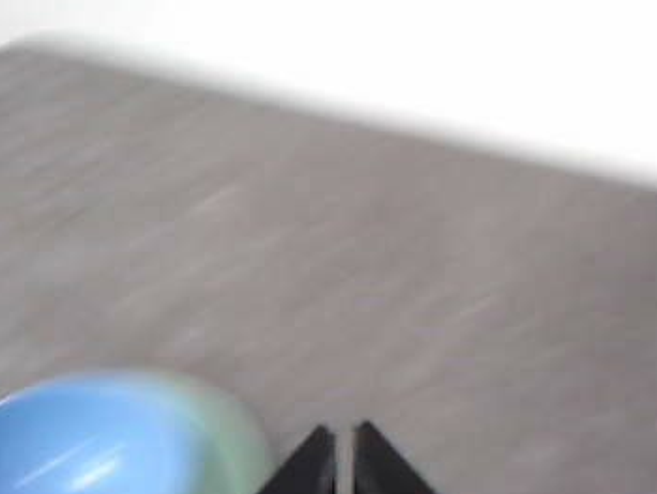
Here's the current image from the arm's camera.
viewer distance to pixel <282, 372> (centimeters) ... 55.7
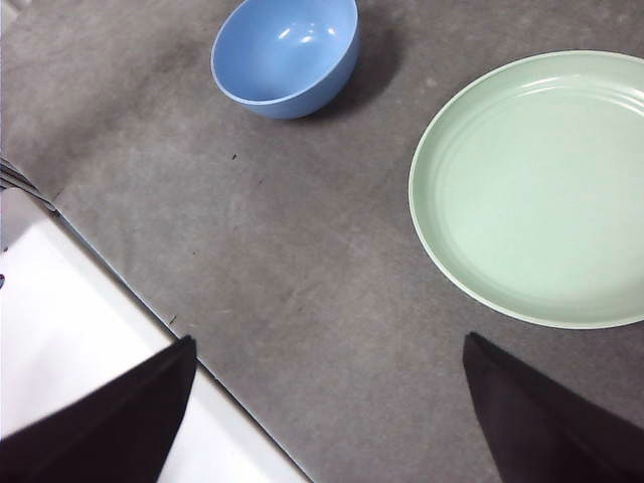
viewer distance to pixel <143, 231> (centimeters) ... 43.1
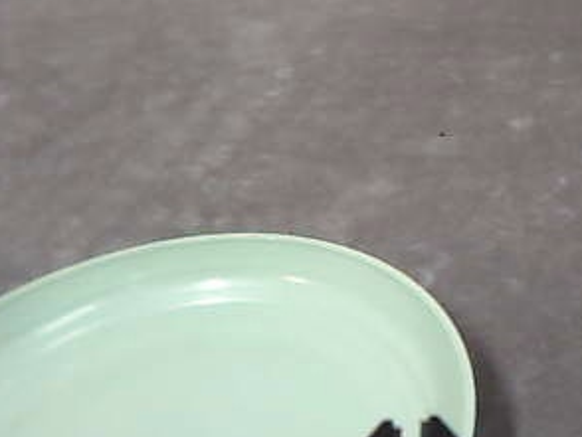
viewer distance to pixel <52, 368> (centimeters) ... 34.2
